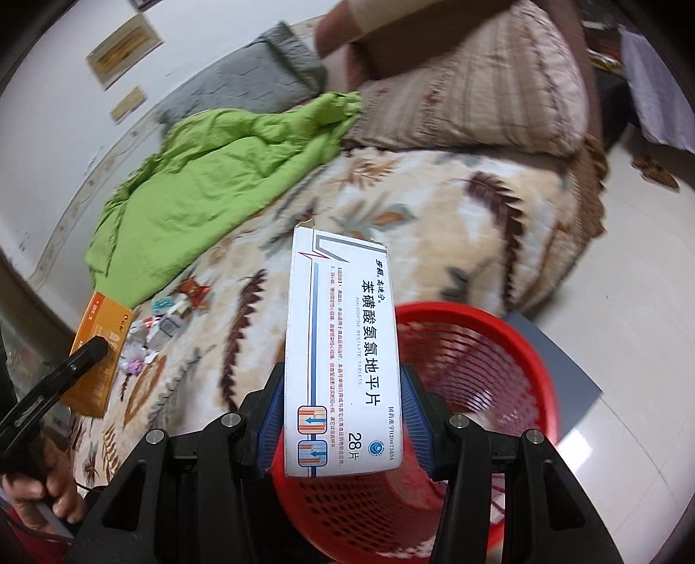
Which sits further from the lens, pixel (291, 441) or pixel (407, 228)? pixel (407, 228)
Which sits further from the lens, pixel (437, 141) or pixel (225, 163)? pixel (225, 163)
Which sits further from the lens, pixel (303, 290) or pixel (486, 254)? pixel (486, 254)
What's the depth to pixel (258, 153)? about 70.2 cm
